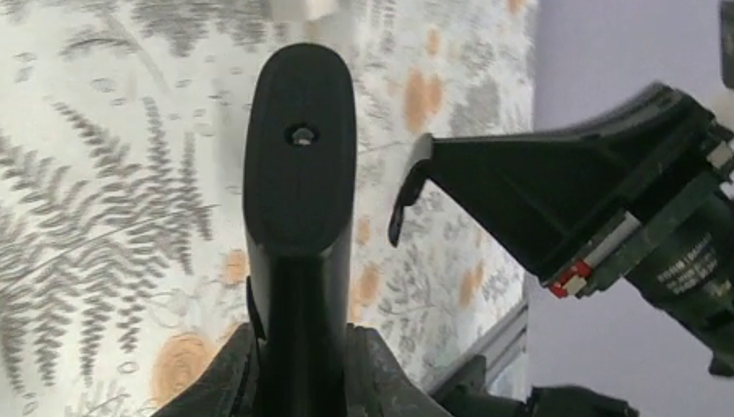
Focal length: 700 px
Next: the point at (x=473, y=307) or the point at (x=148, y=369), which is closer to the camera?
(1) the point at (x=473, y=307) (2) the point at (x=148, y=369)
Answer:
2
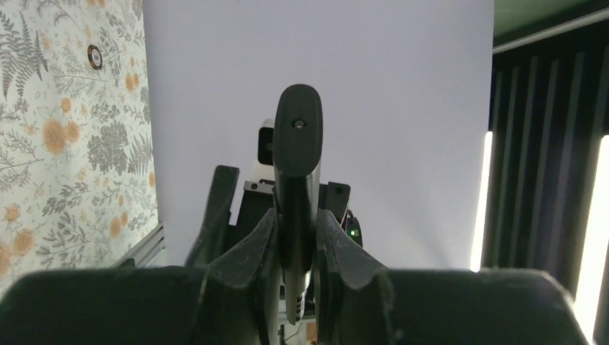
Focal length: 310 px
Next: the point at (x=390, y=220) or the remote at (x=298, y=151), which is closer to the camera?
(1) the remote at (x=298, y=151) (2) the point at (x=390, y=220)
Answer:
1
